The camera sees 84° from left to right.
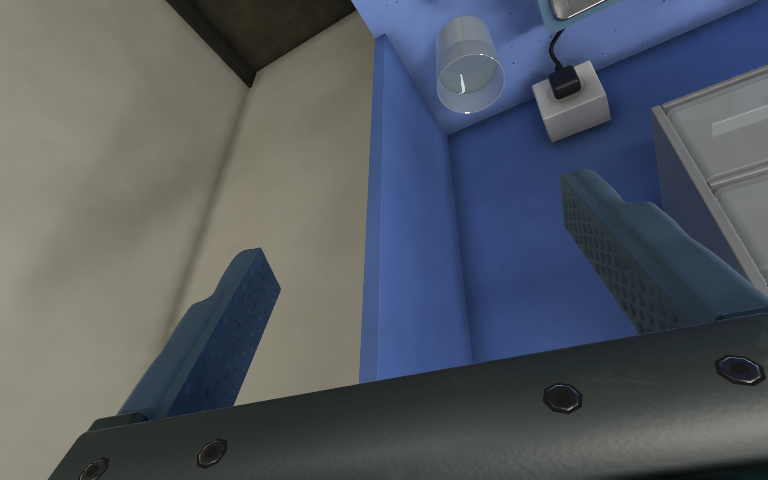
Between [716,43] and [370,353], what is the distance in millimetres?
635

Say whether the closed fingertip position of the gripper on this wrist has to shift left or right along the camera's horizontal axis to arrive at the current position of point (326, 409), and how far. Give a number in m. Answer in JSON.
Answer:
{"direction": "left", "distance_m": 0.017}

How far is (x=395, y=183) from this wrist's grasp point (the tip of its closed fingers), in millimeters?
334

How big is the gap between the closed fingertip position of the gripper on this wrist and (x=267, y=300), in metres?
0.05

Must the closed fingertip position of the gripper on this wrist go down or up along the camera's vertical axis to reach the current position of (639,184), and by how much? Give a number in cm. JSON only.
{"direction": "up", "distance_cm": 6.8}

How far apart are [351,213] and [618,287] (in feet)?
2.43

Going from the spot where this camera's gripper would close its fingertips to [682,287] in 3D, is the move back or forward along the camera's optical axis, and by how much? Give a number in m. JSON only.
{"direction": "back", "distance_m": 0.070}

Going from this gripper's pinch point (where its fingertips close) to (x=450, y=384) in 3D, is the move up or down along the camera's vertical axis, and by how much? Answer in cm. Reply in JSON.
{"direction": "down", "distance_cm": 2.2}

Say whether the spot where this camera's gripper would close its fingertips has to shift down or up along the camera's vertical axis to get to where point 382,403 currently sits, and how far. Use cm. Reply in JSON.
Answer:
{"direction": "down", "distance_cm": 2.5}

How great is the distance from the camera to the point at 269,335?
775 mm

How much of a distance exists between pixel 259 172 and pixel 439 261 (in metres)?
0.74

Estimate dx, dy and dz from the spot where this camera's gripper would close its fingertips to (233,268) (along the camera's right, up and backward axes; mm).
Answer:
(-59, -11, 7)

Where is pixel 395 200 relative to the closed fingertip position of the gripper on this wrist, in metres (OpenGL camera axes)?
(0.004, 0.041, -0.313)

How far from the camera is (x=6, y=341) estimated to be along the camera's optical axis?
2.297 ft

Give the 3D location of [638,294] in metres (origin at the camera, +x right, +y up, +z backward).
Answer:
(0.056, -0.012, -0.095)

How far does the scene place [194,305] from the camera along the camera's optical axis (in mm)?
131

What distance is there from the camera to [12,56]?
0.84 meters

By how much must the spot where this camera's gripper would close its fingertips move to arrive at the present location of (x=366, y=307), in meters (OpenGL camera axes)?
(-0.024, -0.059, -0.217)

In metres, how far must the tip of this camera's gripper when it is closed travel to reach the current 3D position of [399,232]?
0.30

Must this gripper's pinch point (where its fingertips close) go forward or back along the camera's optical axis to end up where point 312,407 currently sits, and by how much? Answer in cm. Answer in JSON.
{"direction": "back", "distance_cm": 8.7}
